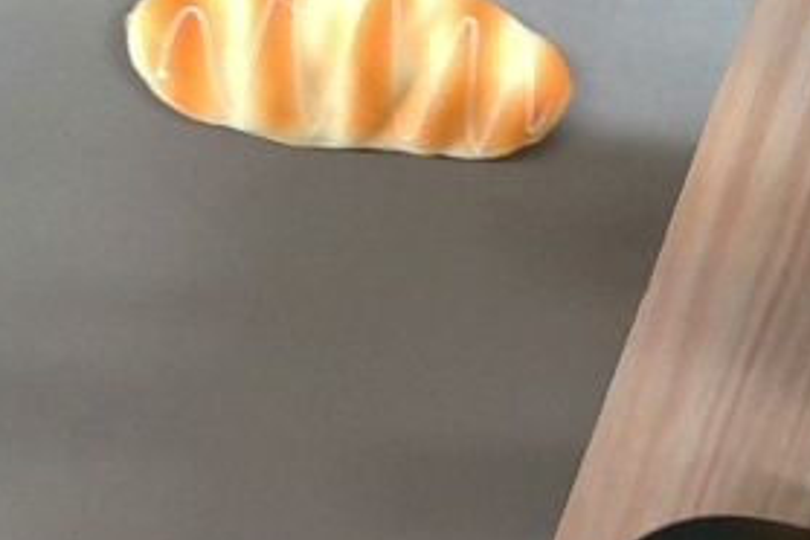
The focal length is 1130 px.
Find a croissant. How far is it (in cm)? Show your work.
Pixel: (326, 39)
Opposite edges: (128, 26), (562, 58)
Size in pixels = √((562 - 128)² + (58 - 26)²) = 435 px
True size ≈ 13.1 cm
Depth = focal length × true size / size in pixels = 1130 × 13.1 / 435 = 34.0 cm
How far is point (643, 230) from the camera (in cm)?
38.2
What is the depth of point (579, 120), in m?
0.370
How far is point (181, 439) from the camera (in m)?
0.392
